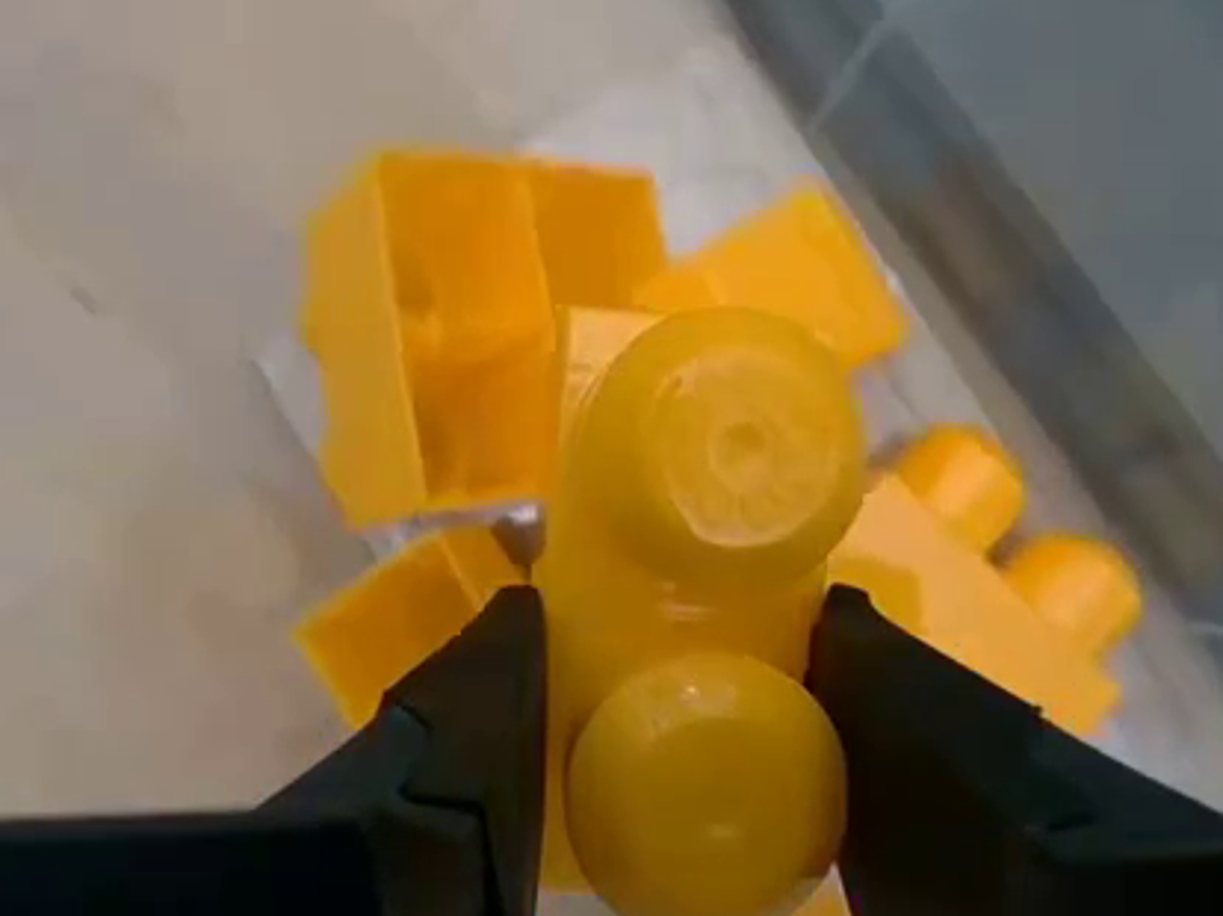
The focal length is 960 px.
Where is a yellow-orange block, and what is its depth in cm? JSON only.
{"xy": [376, 630], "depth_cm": 16.5}
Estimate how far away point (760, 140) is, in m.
0.225
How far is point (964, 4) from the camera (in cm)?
22.3
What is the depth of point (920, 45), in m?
0.223
